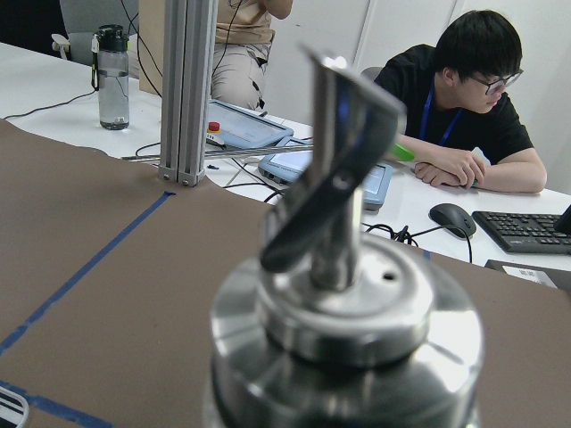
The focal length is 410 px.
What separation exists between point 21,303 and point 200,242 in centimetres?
20.9

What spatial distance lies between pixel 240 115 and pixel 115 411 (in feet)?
3.121

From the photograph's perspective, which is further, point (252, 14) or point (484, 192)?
point (252, 14)

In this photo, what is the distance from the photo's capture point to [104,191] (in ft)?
1.989

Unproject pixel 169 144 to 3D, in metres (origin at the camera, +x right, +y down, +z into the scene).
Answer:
(-0.177, -0.102, 0.622)

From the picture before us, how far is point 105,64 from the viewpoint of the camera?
943 millimetres

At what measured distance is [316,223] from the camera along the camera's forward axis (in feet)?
0.462

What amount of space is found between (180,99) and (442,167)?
73.6 cm

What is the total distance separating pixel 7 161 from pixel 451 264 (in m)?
0.690

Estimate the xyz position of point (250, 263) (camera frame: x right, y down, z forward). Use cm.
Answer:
(-1.6, 2.3, 18.7)

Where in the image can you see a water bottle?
[113, 80]

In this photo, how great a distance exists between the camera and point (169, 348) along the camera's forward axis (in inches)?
15.87

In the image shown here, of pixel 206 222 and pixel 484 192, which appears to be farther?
pixel 484 192

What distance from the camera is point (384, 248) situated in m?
0.175

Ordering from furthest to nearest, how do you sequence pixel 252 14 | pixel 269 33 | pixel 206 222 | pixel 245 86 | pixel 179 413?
pixel 269 33, pixel 252 14, pixel 245 86, pixel 206 222, pixel 179 413

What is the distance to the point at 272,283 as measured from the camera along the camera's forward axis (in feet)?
0.517

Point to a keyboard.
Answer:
(526, 231)

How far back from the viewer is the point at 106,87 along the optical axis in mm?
974

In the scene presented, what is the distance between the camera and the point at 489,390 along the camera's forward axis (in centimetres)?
43.2
